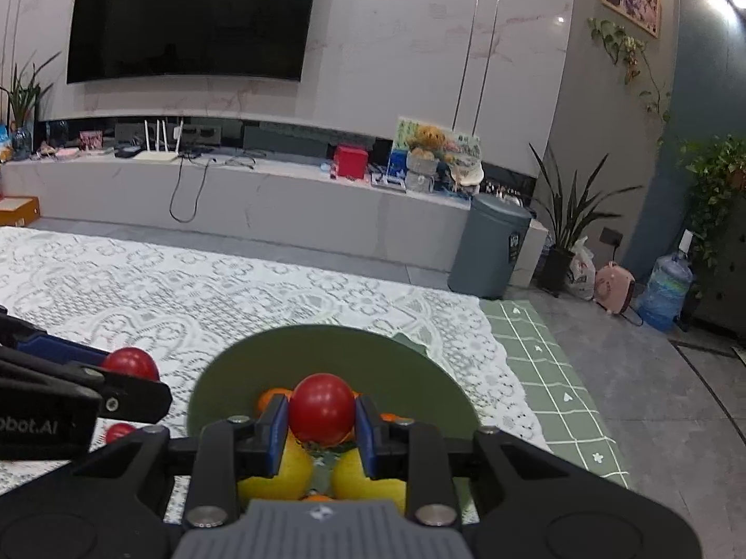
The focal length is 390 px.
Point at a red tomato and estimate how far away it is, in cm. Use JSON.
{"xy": [321, 405], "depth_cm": 13.9}
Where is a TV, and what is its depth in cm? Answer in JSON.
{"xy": [144, 16], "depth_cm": 125.3}
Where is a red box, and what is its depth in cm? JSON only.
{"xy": [350, 158], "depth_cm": 156.2}
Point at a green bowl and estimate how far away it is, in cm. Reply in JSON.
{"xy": [405, 384], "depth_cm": 30.9}
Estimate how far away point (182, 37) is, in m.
1.323
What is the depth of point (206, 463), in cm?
7.7
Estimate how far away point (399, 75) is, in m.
1.471
